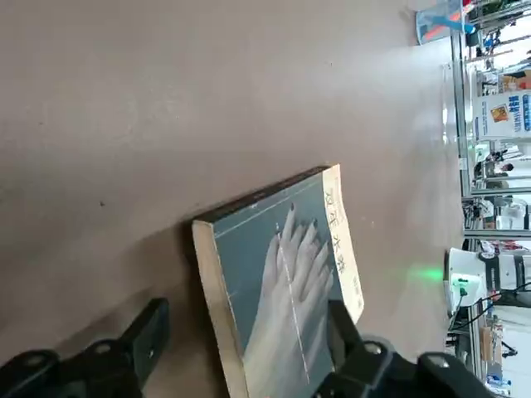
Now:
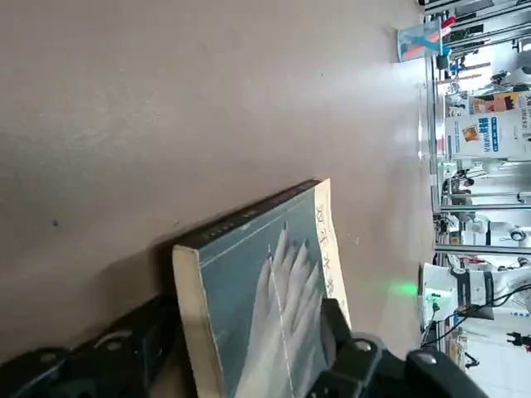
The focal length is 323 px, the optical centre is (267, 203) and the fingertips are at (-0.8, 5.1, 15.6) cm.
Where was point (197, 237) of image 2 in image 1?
[213, 214]
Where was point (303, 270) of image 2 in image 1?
[311, 247]
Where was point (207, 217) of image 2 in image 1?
[224, 200]
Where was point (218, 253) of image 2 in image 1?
[230, 227]
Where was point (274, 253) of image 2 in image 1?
[282, 230]
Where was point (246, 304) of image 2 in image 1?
[256, 272]
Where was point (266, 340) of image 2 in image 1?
[275, 304]
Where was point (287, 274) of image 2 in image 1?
[295, 250]
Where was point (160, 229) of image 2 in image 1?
[183, 208]
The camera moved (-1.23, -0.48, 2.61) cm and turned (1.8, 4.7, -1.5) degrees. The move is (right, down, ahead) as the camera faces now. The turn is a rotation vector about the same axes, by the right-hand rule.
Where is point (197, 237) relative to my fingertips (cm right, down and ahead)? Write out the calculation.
Same point in image 1: (213, 214)
Lens distortion: small
Without the rotation = (213, 214) rotated by (-1.8, -4.7, 1.5) degrees = (185, 223)
Shift in y = 223 - 237 = -14 px
Pixels from centre = 223 - 203 = 20 px
Depth = (focal length * move down - pixels from centre * move ahead) / shift = (323 * (-0.48) - 20 * 2.61) / (-14) = (-155.04 - 52.2) / (-14) = -207.24 / (-14) = 14.8 cm
Right of the camera = (x - centre x) * depth / focal length = (197 - 267) * 14.8 / 323 = -3.2 cm
Down from the camera = (y - centre y) * depth / focal length = (237 - 203) * 14.8 / 323 = 1.6 cm
From the fingertips = (right, down, depth) - fingertips = (-3.2, 1.6, 14.8) - (-0.8, 5.1, 15.6) = (-2.4, -3.5, -0.8) cm
If I closed now, would that point be between the fingertips? no
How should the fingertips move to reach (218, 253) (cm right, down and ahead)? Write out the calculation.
Same point in image 1: (230, 227)
Lens distortion: small
Without the rotation = (230, 227) rotated by (-1.8, -4.7, 1.5) degrees = (202, 236)
Shift in y = 236 - 253 = -17 px
Pixels from centre = 236 - 203 = 33 px
Depth = (focal length * move down - pixels from centre * move ahead) / shift = (323 * (-0.48) - 33 * 2.61) / (-17) = (-155.04 - 86.13) / (-17) = -241.17 / (-17) = 14.2 cm
Right of the camera = (x - centre x) * depth / focal length = (218 - 267) * 14.2 / 323 = -2.2 cm
Down from the camera = (y - centre y) * depth / focal length = (253 - 203) * 14.2 / 323 = 2.2 cm
From the fingertips = (right, down, depth) - fingertips = (-2.2, 2.2, 14.2) - (-0.8, 5.1, 15.6) = (-1.4, -2.9, -1.4) cm
If I closed now, would that point be between the fingertips? no
